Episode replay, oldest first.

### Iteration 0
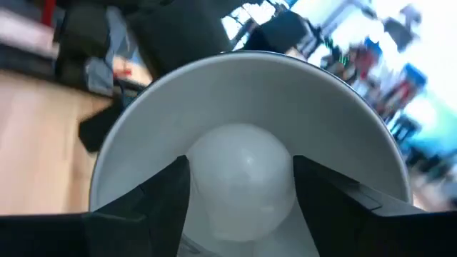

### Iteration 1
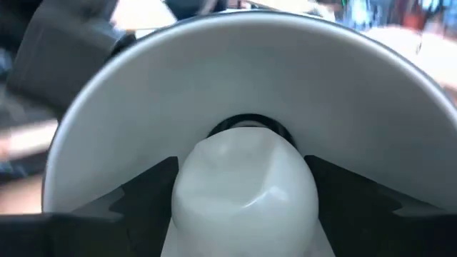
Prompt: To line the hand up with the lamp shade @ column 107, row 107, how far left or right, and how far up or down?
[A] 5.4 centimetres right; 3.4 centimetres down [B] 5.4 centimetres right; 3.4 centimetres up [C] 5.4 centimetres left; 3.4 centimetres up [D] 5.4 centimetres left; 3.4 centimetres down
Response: C

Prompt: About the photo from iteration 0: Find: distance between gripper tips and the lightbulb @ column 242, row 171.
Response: 0.5 centimetres.

